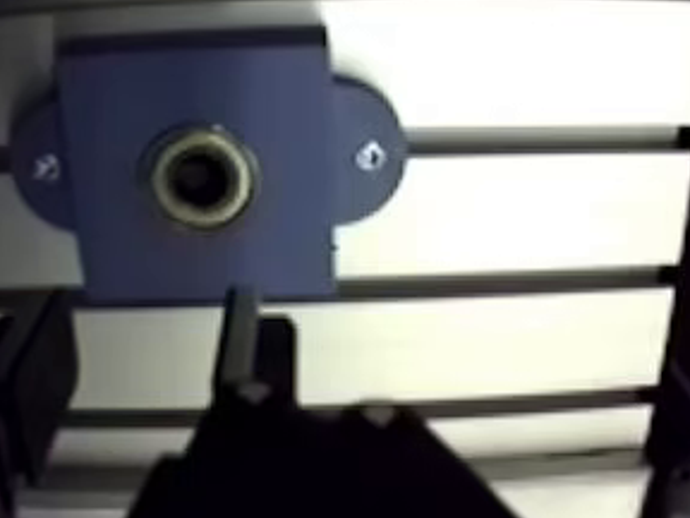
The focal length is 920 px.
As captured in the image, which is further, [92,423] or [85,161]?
[92,423]

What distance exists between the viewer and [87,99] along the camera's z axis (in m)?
0.24

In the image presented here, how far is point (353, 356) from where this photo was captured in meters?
0.31

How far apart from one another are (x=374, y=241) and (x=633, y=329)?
0.10m

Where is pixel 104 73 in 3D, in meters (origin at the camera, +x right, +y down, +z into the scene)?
(-0.064, -0.050, 0.237)

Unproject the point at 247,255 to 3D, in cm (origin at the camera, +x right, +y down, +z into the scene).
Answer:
(-2.8, -0.1, 26.4)

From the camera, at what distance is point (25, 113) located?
0.869 feet

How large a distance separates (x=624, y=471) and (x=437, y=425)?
0.248ft

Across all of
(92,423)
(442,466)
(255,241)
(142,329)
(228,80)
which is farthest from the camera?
(92,423)

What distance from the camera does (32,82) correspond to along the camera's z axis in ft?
0.86

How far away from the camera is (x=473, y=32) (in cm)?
26.3

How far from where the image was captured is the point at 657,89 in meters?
0.27

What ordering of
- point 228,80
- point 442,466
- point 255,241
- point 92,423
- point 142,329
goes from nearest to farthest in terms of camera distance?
point 442,466 → point 228,80 → point 255,241 → point 142,329 → point 92,423

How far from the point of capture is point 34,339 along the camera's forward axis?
5.87 inches

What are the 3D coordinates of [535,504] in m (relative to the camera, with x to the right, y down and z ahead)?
(0.072, 0.092, 0.332)

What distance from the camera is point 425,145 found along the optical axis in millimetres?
284

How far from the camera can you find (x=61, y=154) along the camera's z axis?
0.26 m

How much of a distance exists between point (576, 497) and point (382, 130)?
0.536ft

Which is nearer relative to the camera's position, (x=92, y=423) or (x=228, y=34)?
(x=228, y=34)

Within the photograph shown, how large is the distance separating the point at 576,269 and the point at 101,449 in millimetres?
181

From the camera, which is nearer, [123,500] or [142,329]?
[142,329]

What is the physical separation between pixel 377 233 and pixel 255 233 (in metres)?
0.05

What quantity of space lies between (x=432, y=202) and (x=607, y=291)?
0.233 ft
